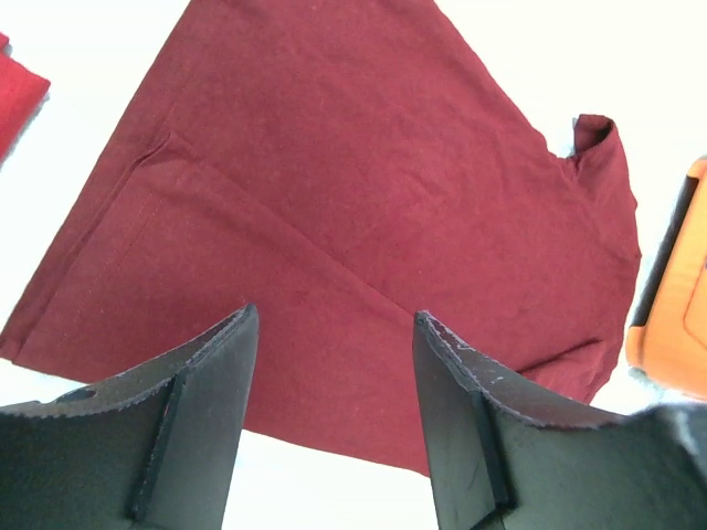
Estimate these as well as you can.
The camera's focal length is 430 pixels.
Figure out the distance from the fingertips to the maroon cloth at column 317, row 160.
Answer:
6.7 inches.
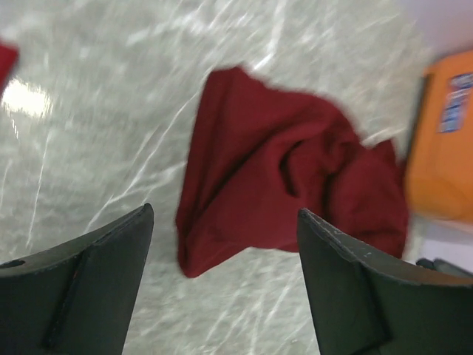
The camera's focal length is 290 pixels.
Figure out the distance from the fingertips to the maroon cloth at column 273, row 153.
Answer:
7.8 inches.
